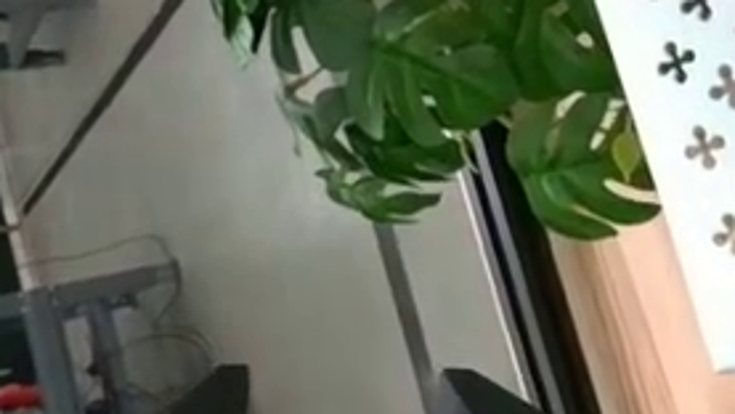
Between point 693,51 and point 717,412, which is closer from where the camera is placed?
point 693,51

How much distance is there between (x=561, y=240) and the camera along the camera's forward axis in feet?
1.206

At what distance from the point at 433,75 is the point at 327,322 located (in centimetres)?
198.1

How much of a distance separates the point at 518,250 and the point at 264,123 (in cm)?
200.5

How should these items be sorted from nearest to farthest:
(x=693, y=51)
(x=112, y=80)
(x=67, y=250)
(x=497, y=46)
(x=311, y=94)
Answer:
(x=693, y=51), (x=497, y=46), (x=311, y=94), (x=112, y=80), (x=67, y=250)

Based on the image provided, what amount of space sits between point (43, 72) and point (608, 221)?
12.298 feet

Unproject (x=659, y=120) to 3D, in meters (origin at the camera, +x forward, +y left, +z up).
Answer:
(0.164, -0.053, 0.015)

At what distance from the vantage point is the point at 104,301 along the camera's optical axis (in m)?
2.813

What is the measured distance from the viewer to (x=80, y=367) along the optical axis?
297.5 centimetres

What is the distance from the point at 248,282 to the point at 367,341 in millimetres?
583

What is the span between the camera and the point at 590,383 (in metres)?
0.368

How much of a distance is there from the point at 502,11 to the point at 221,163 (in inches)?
92.18

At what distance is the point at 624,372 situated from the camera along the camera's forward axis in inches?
13.96

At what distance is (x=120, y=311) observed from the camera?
9.855 feet

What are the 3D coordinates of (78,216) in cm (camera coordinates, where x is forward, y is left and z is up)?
(372.4, 129.3, -4.0)

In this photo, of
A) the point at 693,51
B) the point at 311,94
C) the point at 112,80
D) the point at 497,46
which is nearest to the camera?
the point at 693,51

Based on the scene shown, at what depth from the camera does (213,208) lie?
8.733ft

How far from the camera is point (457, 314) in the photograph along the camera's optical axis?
1.793 metres

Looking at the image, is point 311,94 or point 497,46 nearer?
point 497,46

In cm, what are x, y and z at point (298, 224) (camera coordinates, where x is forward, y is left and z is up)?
(226.1, 18.7, -4.7)

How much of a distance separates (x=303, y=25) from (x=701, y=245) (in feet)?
0.594

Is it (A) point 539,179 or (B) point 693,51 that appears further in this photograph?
(A) point 539,179

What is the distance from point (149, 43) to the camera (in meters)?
2.839
